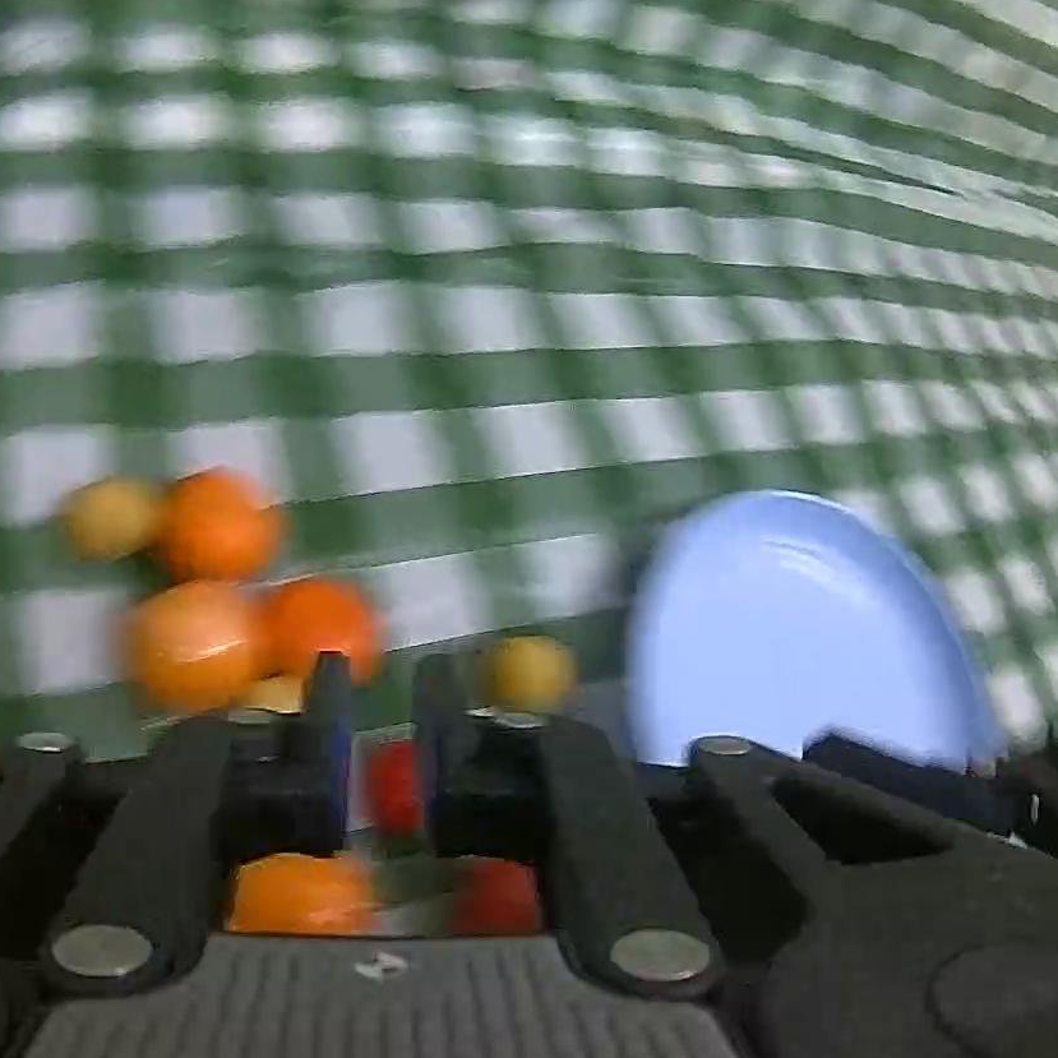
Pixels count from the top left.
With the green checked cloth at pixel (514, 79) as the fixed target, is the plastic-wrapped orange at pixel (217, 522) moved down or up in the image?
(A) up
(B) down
A
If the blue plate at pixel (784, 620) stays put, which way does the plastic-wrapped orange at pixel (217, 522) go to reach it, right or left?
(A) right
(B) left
A
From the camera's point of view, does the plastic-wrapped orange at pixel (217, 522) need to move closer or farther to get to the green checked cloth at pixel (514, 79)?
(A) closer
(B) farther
B
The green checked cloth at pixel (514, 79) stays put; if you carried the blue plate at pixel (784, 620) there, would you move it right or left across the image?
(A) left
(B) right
A
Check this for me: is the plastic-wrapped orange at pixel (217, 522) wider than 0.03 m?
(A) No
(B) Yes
B
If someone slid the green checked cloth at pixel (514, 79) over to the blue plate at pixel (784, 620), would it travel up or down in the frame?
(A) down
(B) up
A
